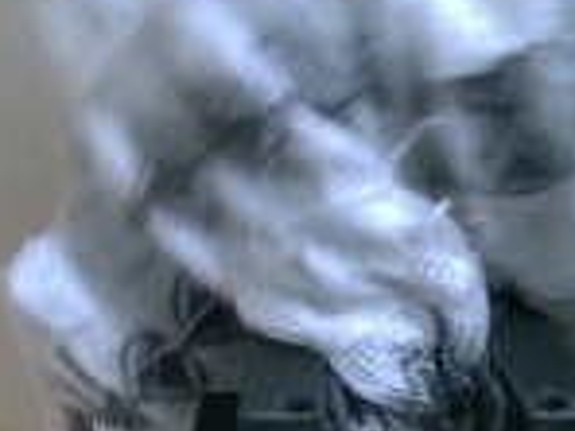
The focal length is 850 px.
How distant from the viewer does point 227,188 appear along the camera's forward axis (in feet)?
0.258

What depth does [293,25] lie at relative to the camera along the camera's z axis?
76 millimetres

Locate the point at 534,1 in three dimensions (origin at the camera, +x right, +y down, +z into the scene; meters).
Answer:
(0.021, -0.018, 0.073)

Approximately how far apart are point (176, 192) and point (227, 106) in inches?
0.40

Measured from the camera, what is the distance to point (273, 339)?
0.080 meters

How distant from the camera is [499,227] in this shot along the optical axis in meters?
0.078

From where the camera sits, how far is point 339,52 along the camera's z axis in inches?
2.99

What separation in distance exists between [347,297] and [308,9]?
0.026m

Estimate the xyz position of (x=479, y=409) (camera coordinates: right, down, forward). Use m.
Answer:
(0.018, 0.018, 0.076)

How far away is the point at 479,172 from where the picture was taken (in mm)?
77

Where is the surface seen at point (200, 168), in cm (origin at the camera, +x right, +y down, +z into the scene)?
(-0.8, -0.4, 8.0)

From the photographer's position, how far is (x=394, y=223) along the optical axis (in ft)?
0.242

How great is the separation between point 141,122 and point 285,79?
15 mm

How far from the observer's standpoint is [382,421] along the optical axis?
3.06 inches

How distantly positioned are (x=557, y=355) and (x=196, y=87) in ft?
0.134

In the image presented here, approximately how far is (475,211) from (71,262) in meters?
0.043

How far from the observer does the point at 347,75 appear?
76 mm

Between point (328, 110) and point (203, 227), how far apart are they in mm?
16
